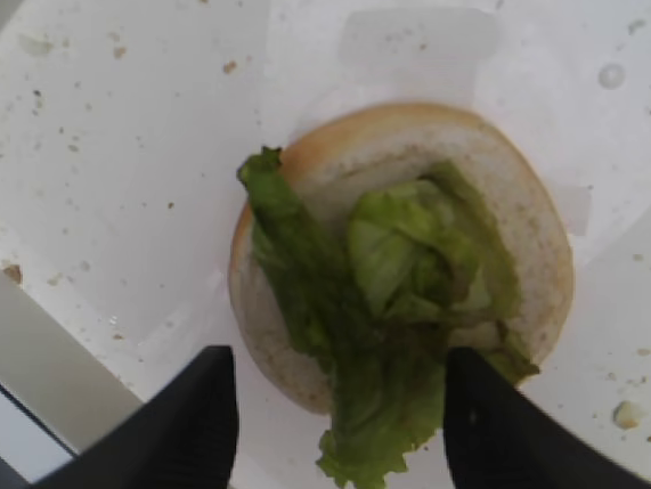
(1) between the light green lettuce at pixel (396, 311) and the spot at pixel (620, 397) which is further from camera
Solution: The spot at pixel (620, 397)
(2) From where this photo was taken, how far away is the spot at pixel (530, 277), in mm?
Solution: Approx. 140 millimetres
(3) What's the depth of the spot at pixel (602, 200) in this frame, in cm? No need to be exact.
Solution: Approx. 14 centimetres
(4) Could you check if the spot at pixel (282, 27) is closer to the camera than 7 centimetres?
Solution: No
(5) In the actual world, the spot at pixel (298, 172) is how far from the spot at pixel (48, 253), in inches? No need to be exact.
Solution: Approx. 4 inches
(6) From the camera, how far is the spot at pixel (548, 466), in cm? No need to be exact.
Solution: Approx. 7 centimetres
